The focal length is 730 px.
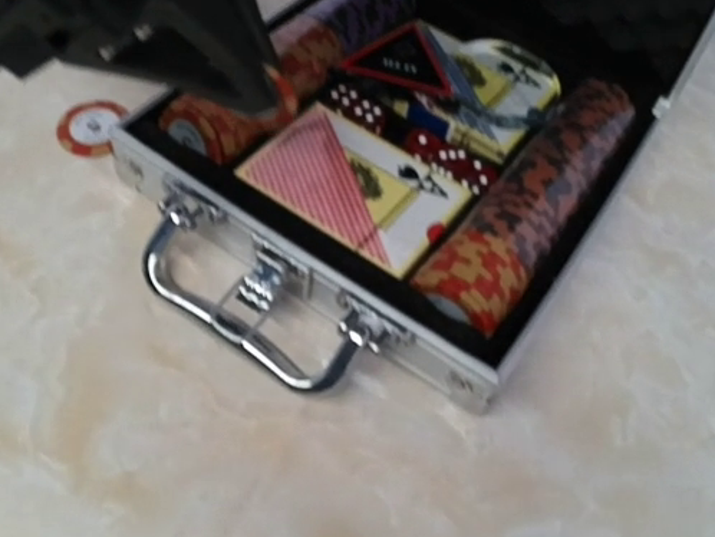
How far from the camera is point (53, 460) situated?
0.260 m

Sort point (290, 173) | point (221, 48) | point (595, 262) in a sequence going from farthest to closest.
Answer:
point (595, 262)
point (290, 173)
point (221, 48)

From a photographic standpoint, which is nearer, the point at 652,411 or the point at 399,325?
the point at 399,325

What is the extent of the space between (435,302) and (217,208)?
0.098 metres

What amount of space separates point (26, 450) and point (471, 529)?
17.3 centimetres

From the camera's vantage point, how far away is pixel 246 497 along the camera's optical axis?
0.866 feet

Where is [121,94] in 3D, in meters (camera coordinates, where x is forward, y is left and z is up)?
(0.378, 0.127, 0.094)

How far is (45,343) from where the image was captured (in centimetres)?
28.8

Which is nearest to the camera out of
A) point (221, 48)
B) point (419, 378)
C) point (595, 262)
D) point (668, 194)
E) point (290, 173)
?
point (221, 48)

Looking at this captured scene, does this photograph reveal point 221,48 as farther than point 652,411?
No

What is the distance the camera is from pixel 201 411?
0.924 ft

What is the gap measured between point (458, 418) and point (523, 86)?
0.182 meters

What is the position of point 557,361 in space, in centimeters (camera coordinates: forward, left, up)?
(31.8, -8.9, -4.1)

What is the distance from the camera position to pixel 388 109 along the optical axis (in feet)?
1.221

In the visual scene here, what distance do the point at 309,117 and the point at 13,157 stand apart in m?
0.150

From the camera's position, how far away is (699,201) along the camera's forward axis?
0.391m

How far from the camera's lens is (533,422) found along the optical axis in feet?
0.978

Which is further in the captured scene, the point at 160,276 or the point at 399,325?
the point at 160,276

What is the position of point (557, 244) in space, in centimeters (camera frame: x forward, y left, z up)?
(31.3, -8.7, 1.0)

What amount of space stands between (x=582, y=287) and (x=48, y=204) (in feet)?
0.845

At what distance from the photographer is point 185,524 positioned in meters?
0.255

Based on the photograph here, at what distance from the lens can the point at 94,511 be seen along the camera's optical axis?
25.2 cm

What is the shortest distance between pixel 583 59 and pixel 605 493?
0.229 m
